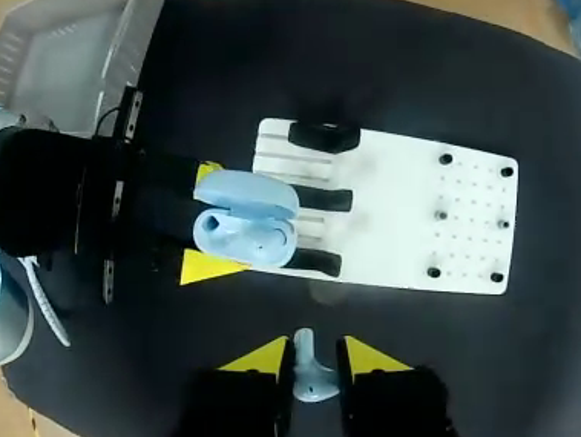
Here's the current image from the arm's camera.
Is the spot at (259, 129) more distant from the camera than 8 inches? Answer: yes
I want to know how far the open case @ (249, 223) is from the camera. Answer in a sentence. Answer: The camera is 5.9 inches from the open case @ (249, 223).
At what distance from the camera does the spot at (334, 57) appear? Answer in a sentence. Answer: It's 13.1 inches away.
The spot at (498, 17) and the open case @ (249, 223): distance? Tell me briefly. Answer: Somewhere around 61.6 inches.
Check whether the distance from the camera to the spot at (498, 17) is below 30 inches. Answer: no
